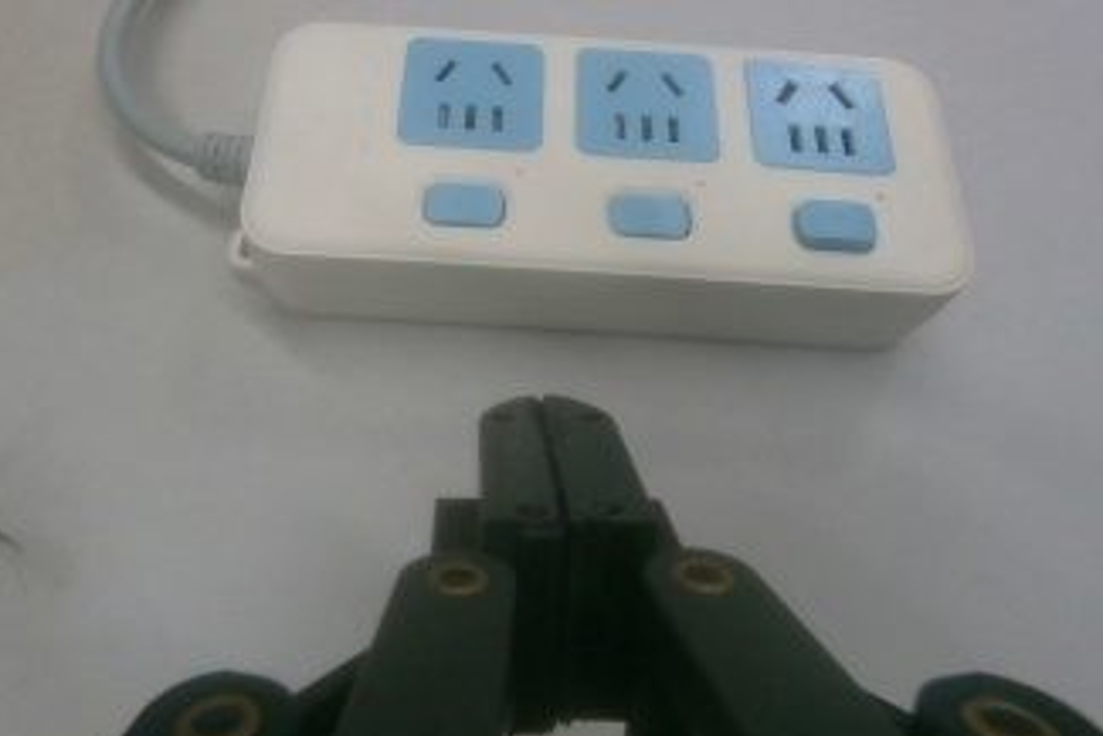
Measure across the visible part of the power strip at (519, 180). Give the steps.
Real size ≈ 19.5 cm
Endpoints: (157, 152), (963, 215)
Size in the image = √((963 − 157)² + (215 − 152)²) = 808 px
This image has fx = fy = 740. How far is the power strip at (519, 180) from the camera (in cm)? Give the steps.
Depth = focal length × real size ÷ size in the image = 740 × 19.5 ÷ 808 = 17.9 cm
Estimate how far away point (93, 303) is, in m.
0.19
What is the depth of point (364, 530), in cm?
16.9
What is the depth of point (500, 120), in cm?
17.5
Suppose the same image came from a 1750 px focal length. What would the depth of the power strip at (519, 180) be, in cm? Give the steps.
Depth = focal length × real size ÷ size in the image = 1750 × 19.5 ÷ 808 = 42.2 cm
